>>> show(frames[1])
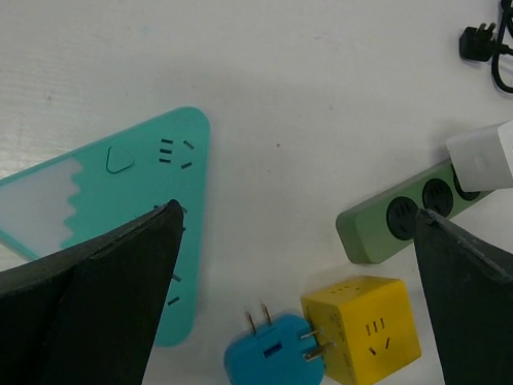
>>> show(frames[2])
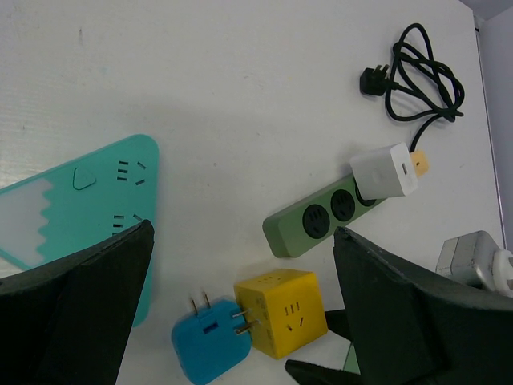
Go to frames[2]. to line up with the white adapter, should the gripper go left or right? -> Right
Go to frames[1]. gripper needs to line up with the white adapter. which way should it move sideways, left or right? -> Right
